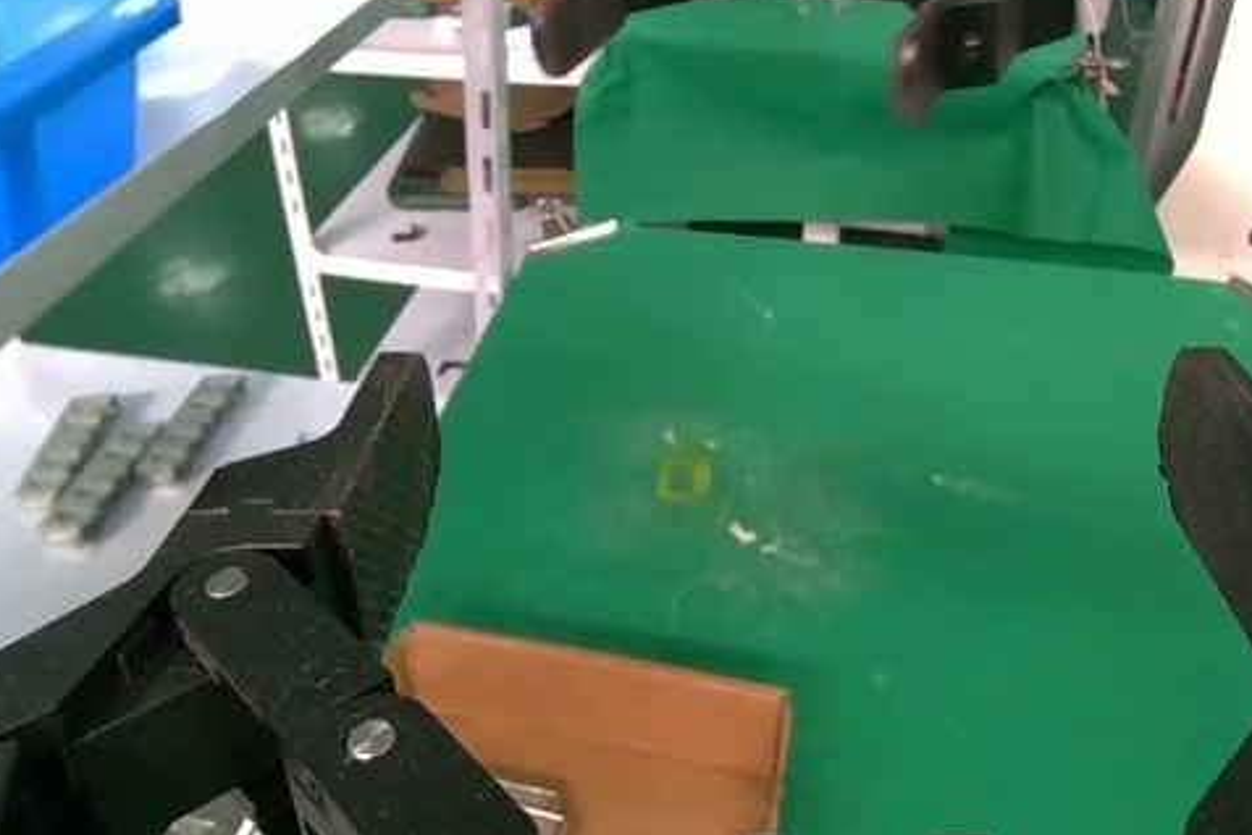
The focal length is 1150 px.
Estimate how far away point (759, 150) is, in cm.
137.4
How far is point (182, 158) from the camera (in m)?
0.41
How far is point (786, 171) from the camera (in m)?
1.38
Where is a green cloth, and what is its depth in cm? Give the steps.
Pixel: (741, 127)
Opposite edges: (581, 95), (1127, 146)
Size in pixels = sqrt((1127 - 581)^2 + (146 - 95)^2) = 548 px
True size ≈ 63.9 cm
Distance from the camera = focal length * true size / size in pixels = 1150 * 63.9 / 548 = 134.1 cm
